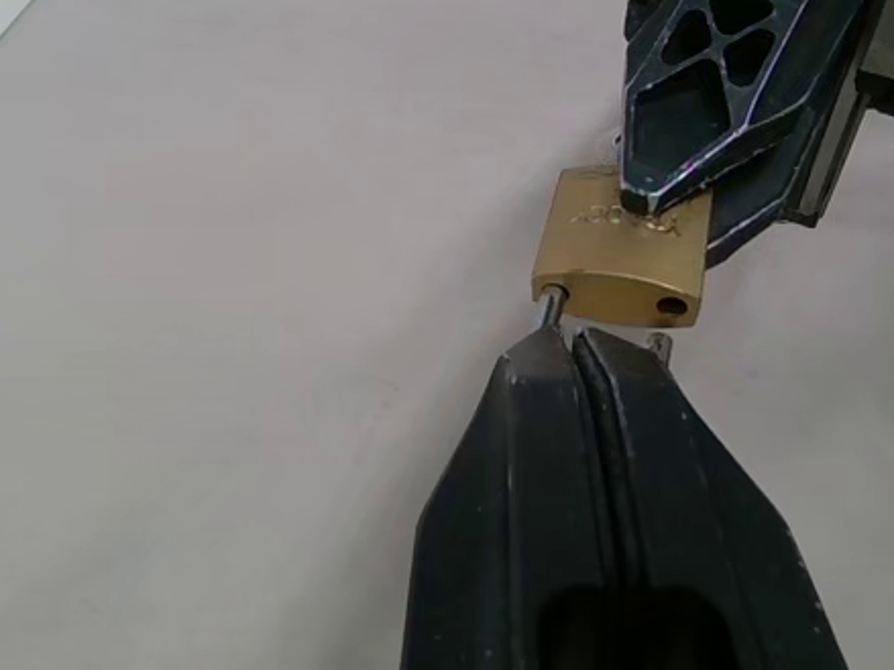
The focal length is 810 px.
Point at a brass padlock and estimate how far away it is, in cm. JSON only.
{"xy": [620, 245], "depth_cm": 10.8}
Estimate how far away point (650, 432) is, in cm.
7.1
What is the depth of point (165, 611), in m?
0.17
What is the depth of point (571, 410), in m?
0.07
